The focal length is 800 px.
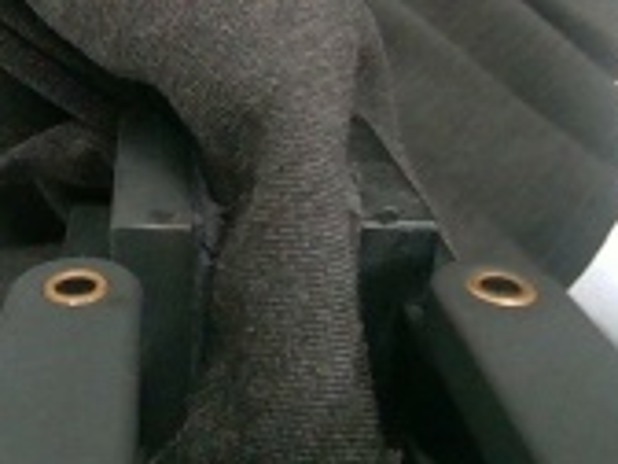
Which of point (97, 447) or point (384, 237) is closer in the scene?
point (97, 447)

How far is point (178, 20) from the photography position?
0.09m

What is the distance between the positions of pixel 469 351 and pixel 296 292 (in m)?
0.02

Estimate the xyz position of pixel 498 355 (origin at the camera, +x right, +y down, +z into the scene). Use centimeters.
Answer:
(1.5, 1.0, 7.1)

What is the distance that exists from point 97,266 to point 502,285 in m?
0.04

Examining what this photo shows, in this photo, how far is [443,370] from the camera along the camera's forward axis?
7.7 centimetres

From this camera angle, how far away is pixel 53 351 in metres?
0.06

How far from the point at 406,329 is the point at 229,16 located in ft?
0.13

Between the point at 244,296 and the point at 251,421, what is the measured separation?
0.040 ft

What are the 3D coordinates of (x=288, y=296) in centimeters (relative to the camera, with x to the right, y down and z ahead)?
(-0.2, 0.6, 8.2)

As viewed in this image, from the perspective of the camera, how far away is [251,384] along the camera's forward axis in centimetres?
8.2

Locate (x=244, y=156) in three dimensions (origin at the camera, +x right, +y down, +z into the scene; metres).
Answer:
(-0.007, -0.008, 0.087)

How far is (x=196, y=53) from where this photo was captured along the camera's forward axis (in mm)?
88

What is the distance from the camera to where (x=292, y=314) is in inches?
3.21

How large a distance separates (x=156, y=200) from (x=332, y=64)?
2.5 centimetres

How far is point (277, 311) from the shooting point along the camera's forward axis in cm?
8.2

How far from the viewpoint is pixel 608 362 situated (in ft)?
0.23

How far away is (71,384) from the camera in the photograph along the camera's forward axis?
0.06 metres
